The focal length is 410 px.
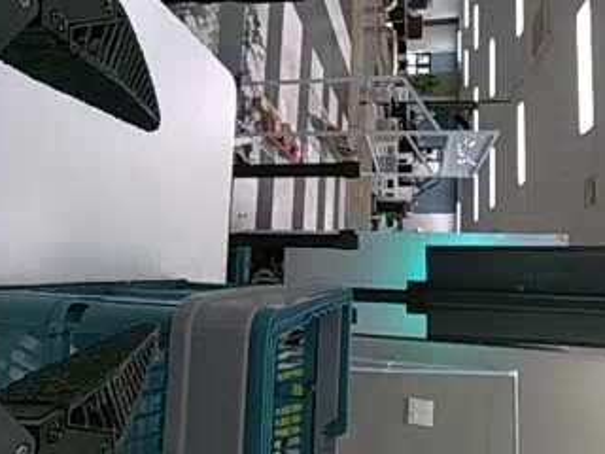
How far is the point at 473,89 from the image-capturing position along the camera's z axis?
6.593 metres

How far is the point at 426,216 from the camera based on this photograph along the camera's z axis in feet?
19.730

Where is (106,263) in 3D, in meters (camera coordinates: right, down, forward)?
(-0.210, 0.040, 0.448)

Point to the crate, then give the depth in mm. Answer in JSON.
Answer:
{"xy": [210, 377], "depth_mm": 230}

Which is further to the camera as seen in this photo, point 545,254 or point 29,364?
point 545,254

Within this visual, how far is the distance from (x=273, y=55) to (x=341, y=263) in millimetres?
1803

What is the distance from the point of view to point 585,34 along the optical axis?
150.98 inches

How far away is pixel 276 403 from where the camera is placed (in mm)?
508

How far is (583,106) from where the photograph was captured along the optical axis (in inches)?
147.56

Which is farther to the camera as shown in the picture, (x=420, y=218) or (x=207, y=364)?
(x=420, y=218)

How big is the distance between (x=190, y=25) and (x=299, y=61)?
6.212 ft

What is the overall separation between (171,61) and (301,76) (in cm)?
349.9

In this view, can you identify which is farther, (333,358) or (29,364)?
(333,358)

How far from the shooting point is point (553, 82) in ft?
15.027

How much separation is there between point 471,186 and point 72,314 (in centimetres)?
626.8

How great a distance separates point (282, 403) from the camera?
1.672 feet

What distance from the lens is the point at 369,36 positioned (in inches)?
234.23

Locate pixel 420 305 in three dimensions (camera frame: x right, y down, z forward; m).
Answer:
(0.400, 0.265, 1.367)
